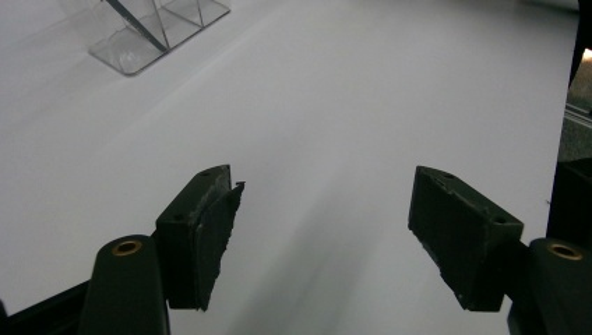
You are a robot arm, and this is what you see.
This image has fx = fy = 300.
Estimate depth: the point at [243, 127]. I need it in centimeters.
22.5 cm.
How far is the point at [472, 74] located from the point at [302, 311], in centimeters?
25.1 cm.
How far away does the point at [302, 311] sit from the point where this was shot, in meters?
0.161 m.
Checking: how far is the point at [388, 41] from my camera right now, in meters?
0.291 m.
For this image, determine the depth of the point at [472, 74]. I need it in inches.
10.7 in.
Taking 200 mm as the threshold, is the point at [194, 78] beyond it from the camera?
Yes.
